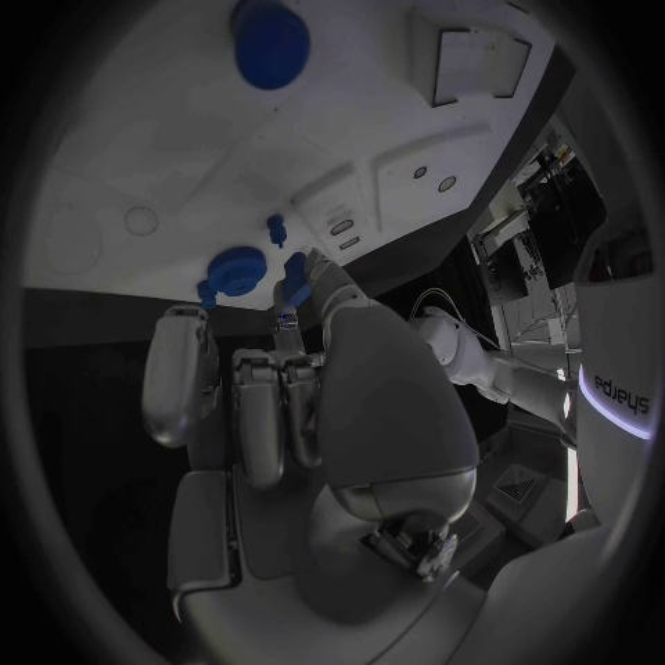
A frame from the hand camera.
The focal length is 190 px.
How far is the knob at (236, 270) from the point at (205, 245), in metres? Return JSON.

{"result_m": 0.036}

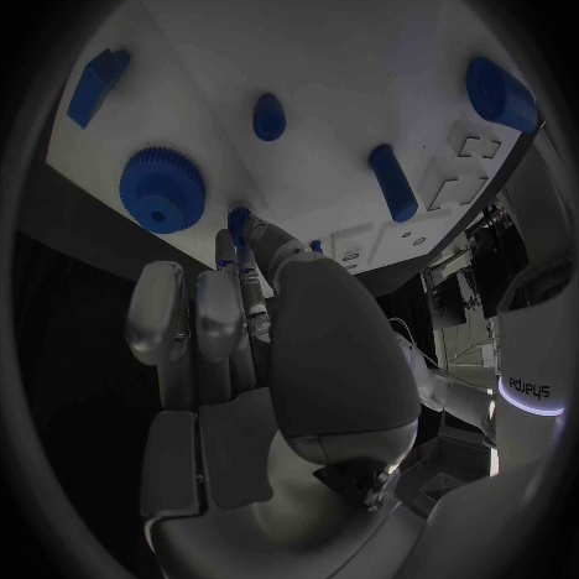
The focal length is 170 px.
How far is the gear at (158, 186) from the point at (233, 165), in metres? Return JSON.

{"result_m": 0.048}

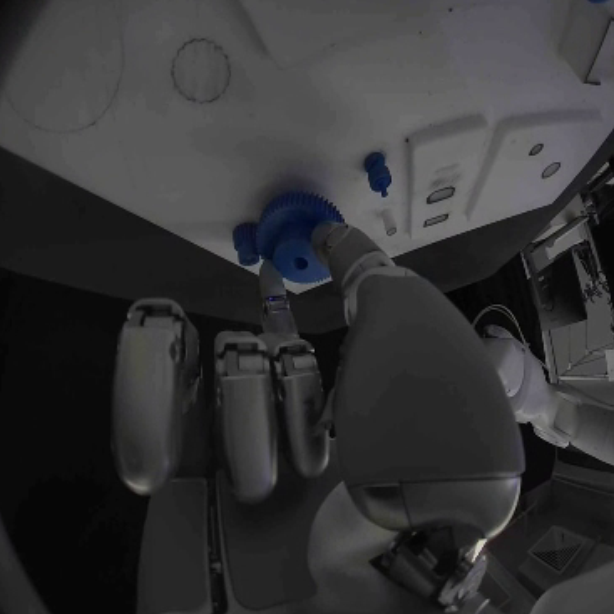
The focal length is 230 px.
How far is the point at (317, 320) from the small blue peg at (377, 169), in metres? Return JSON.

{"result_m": 0.378}

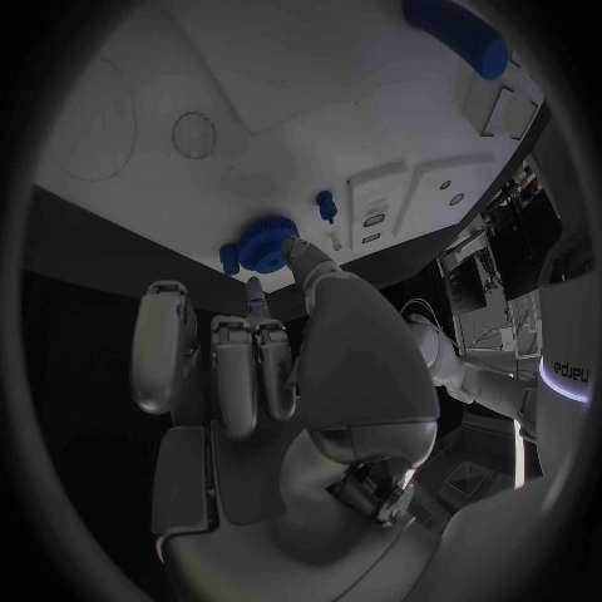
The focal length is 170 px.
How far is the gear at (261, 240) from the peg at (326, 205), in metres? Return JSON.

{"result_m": 0.059}

